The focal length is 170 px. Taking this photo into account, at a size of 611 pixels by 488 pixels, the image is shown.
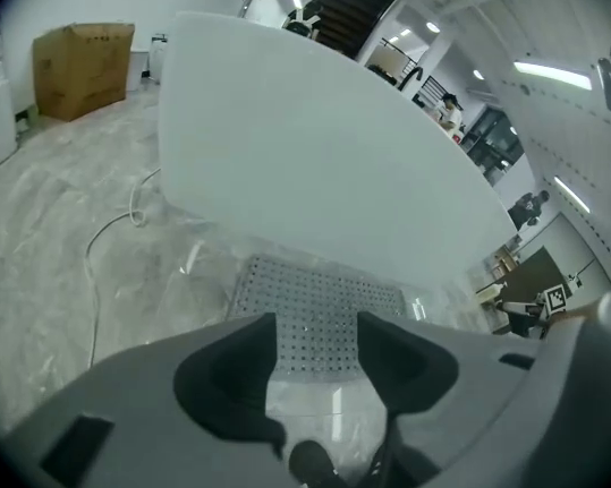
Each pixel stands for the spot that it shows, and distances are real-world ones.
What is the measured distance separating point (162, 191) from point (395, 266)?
101.9 cm

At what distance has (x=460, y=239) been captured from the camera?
1.989 feet

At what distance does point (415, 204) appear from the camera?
1.677 feet

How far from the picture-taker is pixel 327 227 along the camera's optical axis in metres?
0.602

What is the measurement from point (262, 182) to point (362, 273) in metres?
0.555

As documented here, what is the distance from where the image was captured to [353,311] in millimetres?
584

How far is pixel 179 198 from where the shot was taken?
0.533 m

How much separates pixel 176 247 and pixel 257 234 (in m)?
0.283

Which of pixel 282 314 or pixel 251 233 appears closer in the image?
pixel 282 314

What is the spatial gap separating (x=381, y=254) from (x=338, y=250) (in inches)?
7.61

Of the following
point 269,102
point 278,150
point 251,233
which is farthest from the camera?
point 251,233

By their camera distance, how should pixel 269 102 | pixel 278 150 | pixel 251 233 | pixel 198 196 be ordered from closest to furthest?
pixel 269 102 < pixel 278 150 < pixel 198 196 < pixel 251 233

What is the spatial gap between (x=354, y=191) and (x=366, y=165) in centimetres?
9.0

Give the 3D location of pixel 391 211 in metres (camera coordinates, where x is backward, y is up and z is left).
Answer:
(-0.539, 0.112, -0.297)

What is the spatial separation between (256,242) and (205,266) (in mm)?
195

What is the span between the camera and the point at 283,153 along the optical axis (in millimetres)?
423

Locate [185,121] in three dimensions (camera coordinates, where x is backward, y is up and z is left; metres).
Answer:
(-0.350, 0.323, 0.334)

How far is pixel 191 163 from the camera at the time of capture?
0.441m

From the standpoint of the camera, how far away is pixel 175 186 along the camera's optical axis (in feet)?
1.629

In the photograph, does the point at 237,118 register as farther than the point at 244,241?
No

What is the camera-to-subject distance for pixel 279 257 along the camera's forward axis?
61.8 cm

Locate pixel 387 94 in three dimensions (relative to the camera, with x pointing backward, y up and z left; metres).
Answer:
(-0.296, 0.359, -0.191)

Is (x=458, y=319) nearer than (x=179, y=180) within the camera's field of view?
No
